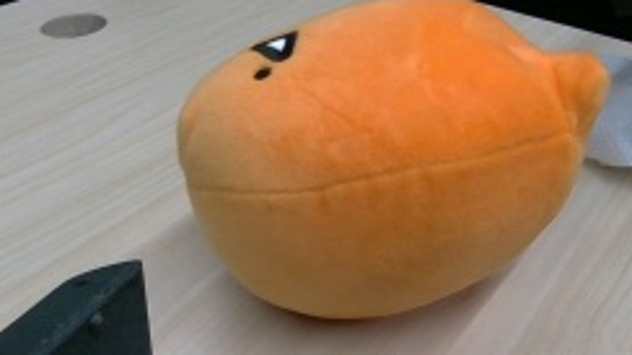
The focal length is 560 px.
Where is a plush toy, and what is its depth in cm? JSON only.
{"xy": [379, 172], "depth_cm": 16.7}
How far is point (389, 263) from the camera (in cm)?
18.2
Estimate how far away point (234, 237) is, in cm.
18.4
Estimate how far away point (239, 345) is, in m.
0.219
